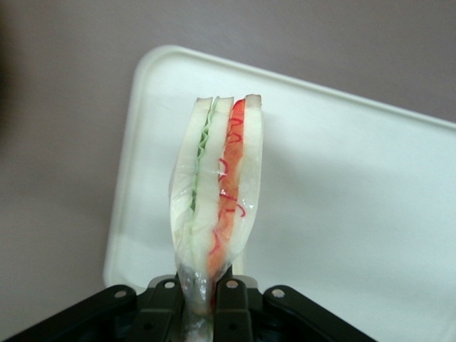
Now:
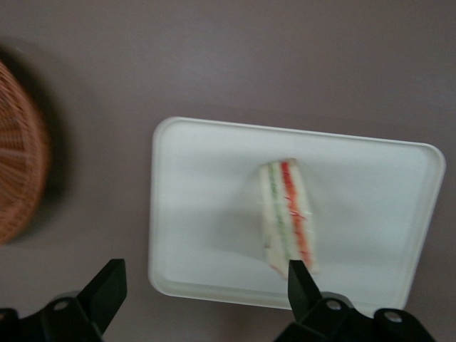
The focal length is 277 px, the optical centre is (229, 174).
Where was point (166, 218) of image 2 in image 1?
[143, 199]
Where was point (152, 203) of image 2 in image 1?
[126, 175]
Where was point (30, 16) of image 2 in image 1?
out of view
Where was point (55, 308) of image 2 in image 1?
on the gripper
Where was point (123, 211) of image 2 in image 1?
[84, 180]
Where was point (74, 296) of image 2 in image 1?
on the gripper
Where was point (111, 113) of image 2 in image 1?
[83, 30]
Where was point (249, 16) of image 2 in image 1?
out of view
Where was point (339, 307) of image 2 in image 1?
on the gripper
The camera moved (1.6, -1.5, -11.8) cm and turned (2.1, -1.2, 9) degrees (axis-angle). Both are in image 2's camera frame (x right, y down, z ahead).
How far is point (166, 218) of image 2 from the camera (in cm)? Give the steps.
In image 1: (143, 199)
Lens distortion: small
Corrected for the turn = (143, 199) rotated by (-2.1, 1.2, -9) degrees = (155, 222)
Shift in x = 155 - 166 = -11 px
Pixels from centre = 155 - 229 = -74 px
Depth = (focal length * move right - pixels from centre * move ahead) / shift = (277 * 1.6 - (-74) * (-11.8)) / (-11) = (443.2 - 873.2) / (-11) = -430 / (-11) = 39.1 cm
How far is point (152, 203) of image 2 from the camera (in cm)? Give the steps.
In image 1: (126, 175)
Lens distortion: small
Corrected for the turn = (126, 175) rotated by (-2.1, 1.2, -9) degrees = (135, 201)
Shift in x = 135 - 152 = -17 px
Pixels from centre = 135 - 229 = -94 px
Depth = (focal length * move right - pixels from centre * move ahead) / shift = (277 * 1.6 - (-94) * (-11.8)) / (-17) = (443.2 - 1109.2) / (-17) = -666 / (-17) = 39.2 cm
